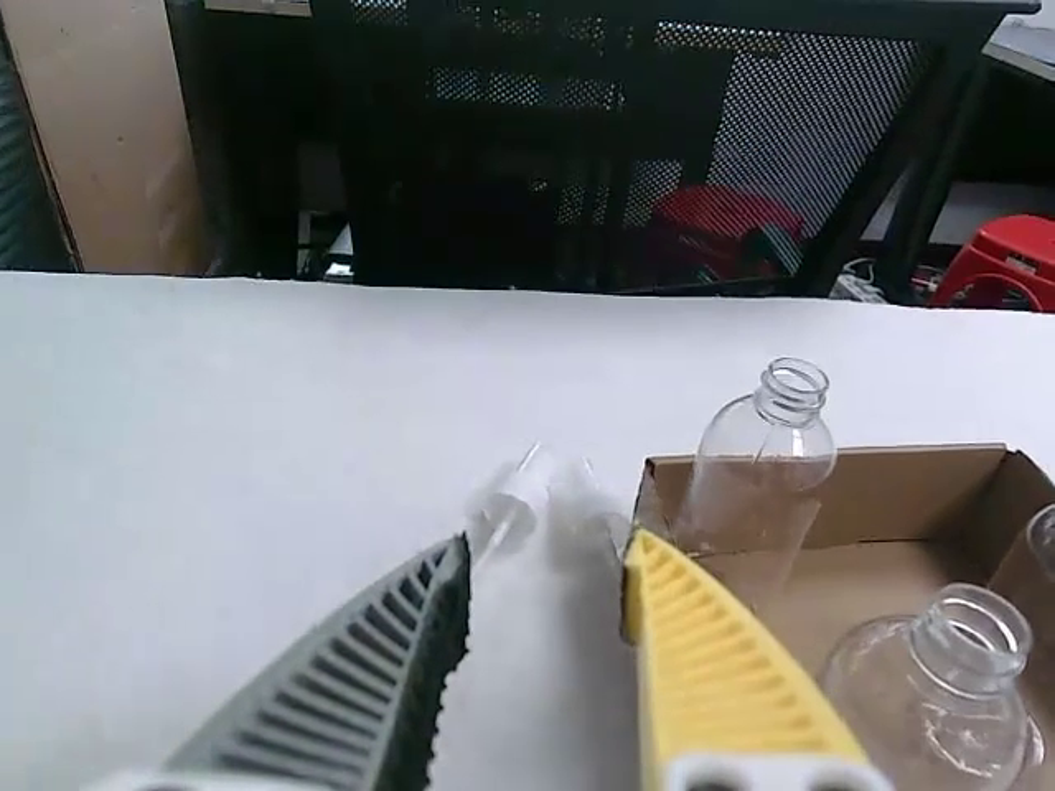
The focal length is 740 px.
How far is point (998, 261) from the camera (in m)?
1.71
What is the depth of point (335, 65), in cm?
58.6
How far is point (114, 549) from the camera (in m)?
0.31
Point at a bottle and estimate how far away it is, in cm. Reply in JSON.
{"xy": [767, 449], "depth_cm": 24.0}
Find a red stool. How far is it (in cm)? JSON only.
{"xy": [1009, 254], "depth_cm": 169.6}
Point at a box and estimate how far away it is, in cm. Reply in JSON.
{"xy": [914, 519], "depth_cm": 33.4}
